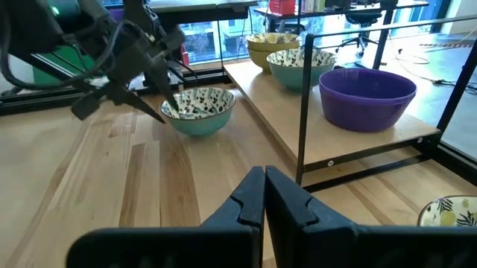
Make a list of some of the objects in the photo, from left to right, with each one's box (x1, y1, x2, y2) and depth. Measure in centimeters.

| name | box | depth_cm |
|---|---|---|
| teal patterned bowl | [161, 88, 236, 136] | 43.3 |
| yellow bowl | [247, 33, 300, 52] | 52.5 |
| yellow bowl | [248, 48, 272, 73] | 49.0 |
| teal patterned bowl | [267, 48, 337, 92] | 37.7 |
| black metal shelf rack | [295, 15, 477, 192] | 31.6 |
| purple bowl | [320, 68, 417, 133] | 28.3 |
| lemon patterned bowl | [417, 196, 477, 226] | 20.0 |

